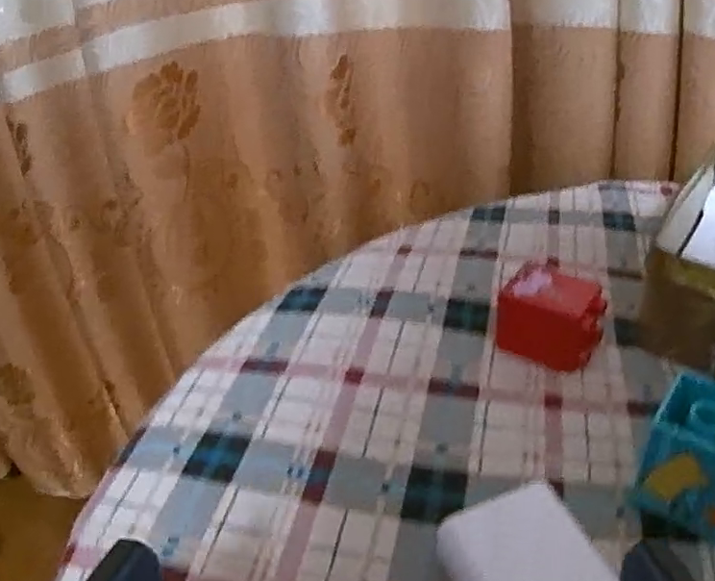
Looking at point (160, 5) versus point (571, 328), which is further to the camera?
point (160, 5)

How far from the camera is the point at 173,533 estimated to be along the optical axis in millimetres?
181

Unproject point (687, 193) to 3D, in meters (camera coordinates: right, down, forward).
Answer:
(0.179, -0.059, 0.285)

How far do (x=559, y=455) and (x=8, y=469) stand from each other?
1.111m

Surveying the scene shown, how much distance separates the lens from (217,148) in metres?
0.582

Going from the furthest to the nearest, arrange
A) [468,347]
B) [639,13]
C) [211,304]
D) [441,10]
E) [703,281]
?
[211,304] → [441,10] → [639,13] → [468,347] → [703,281]

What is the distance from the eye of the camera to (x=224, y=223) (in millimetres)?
618

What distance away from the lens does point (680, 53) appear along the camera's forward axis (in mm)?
378

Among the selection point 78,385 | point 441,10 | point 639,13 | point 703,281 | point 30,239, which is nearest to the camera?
point 703,281

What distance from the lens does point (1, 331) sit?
74.7 centimetres

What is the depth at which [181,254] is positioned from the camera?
59.4 cm

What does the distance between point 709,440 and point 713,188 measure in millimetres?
264

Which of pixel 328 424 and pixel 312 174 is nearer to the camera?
pixel 328 424

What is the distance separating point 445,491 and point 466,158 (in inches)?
13.36

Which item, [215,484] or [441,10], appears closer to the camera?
[215,484]

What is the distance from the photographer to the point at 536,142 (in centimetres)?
46.5

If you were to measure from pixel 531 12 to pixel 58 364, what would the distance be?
77.9cm

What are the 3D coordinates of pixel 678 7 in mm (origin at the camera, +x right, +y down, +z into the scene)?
(232, -223, 357)

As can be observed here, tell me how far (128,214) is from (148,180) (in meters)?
0.050

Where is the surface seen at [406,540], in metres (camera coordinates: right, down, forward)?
(0.015, 0.081, 0.178)

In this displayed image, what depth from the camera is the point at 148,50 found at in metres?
0.496

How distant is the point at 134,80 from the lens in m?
0.500

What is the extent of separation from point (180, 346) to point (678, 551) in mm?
574
